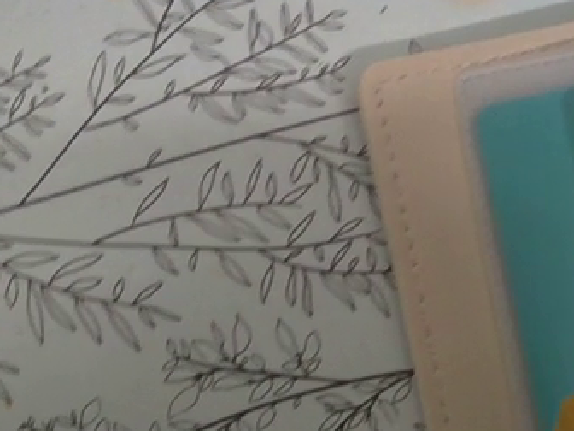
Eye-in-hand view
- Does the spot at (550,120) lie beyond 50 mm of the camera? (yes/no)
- yes
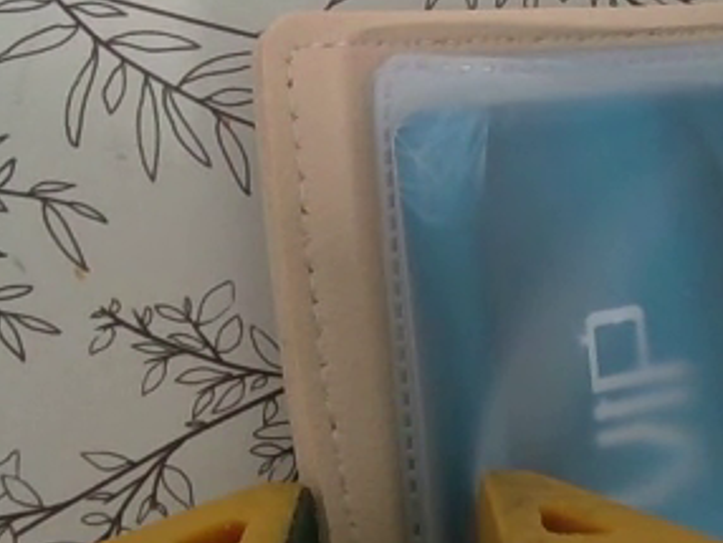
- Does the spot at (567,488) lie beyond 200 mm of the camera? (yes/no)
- no
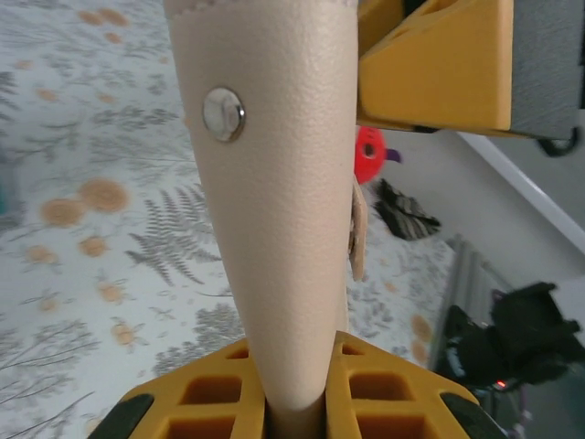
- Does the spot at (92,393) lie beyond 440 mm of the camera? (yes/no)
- no
